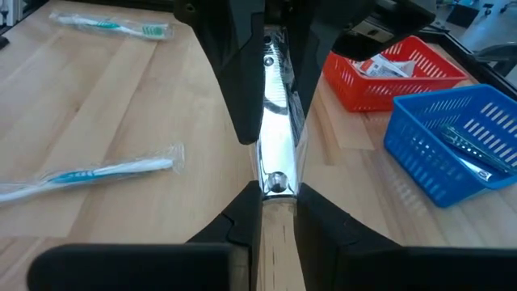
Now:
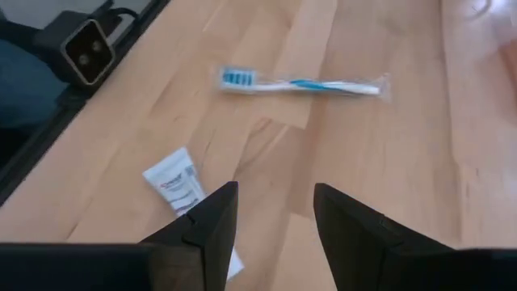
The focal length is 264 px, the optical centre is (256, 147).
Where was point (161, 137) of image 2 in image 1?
out of view
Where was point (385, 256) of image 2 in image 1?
on the gripper
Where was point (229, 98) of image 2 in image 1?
out of view
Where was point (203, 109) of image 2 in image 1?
out of view
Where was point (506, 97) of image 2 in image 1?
[310, 135]
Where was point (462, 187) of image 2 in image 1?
[266, 250]
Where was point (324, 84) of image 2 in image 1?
[96, 172]
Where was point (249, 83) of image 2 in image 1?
out of view
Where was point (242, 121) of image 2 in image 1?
out of view
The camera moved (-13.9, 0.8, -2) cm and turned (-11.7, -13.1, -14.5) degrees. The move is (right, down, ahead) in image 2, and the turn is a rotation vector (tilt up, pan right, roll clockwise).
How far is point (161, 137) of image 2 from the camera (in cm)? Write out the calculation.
In image 1: out of view, so can't triangulate
Depth ≈ 22.2 cm
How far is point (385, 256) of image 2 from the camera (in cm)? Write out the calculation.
In image 1: it moves with the camera, so can't triangulate
Depth ≈ 5.8 cm
